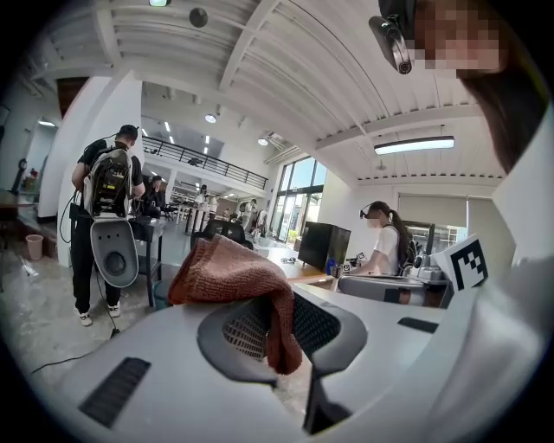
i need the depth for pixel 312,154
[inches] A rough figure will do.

96 in

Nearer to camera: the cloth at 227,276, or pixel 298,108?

The cloth at 227,276

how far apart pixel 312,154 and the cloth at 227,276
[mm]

2824 mm

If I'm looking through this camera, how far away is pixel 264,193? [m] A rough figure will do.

7.64 m

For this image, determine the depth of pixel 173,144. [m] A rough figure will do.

4.67 m

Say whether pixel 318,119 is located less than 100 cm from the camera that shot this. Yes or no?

No

